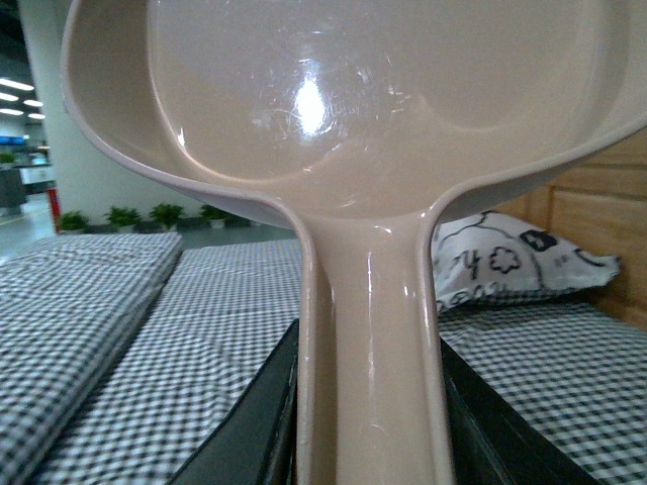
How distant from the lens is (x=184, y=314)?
99.3 centimetres

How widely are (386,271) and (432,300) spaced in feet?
0.045

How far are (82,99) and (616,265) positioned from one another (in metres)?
0.985

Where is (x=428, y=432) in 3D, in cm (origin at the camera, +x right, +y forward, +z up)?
(1.9, 7.4, -3.4)

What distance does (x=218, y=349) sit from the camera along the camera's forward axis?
81.2cm

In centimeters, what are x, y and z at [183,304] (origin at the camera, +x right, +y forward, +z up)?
(-36.9, 106.1, -15.0)

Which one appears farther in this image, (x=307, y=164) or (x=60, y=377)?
(x=60, y=377)

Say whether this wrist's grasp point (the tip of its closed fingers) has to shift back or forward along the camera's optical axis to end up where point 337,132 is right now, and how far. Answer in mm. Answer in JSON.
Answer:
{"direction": "forward", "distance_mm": 62}

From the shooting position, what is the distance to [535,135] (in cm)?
15.4

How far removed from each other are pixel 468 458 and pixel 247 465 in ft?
0.136

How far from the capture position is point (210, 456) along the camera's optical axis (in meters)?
0.060

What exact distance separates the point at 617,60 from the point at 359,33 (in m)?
0.100

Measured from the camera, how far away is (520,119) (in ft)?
0.521

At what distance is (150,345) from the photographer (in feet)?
2.761

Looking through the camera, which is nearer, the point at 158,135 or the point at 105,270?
the point at 158,135

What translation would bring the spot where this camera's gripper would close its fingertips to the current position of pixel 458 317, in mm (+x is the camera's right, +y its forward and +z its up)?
(285, 777, -131)

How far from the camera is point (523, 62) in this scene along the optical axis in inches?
6.42

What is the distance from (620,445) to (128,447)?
0.650 meters

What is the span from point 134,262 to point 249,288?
1.160 feet

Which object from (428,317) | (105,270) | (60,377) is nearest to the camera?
(428,317)

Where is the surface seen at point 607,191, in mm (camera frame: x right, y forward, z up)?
(606, 854, 120)

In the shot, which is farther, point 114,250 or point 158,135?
point 114,250

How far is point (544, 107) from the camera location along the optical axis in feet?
0.520

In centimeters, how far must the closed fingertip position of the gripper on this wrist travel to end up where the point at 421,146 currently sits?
8.8

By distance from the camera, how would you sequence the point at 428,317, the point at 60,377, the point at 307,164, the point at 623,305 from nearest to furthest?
the point at 428,317
the point at 307,164
the point at 60,377
the point at 623,305

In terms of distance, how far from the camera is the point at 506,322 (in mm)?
852

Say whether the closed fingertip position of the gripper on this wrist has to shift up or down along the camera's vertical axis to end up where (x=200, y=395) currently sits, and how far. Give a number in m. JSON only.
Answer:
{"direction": "down", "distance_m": 0.219}
